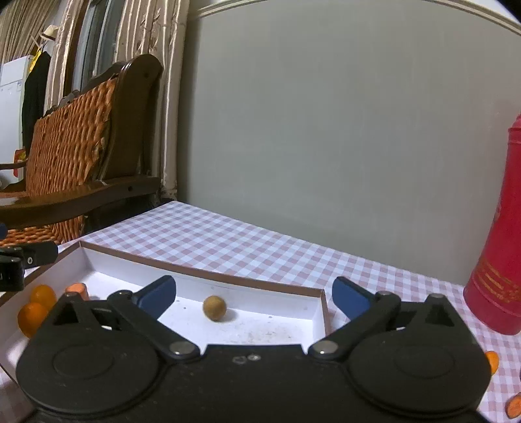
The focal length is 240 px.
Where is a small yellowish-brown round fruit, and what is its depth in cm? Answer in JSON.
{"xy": [214, 307], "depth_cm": 23.8}
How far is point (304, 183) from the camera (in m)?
0.480
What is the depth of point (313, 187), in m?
0.471
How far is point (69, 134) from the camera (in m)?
0.614
